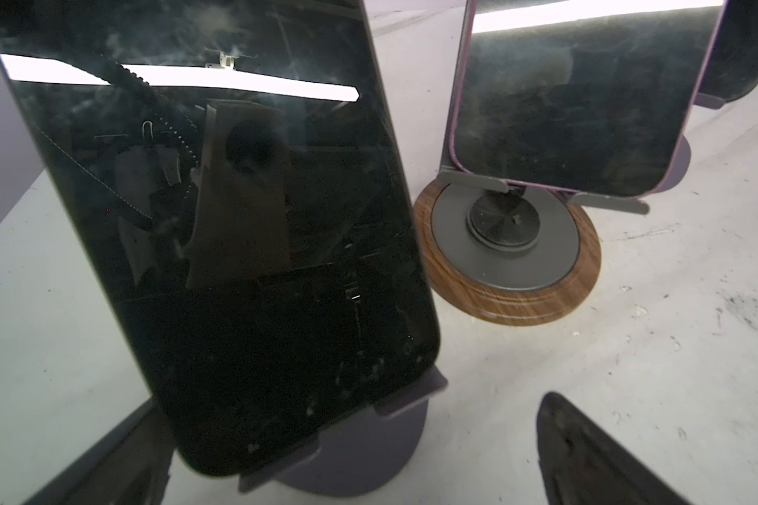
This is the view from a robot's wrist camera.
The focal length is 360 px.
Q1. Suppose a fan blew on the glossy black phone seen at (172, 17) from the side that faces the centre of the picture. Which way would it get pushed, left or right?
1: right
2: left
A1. 2

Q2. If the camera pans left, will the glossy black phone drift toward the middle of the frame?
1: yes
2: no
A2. 1

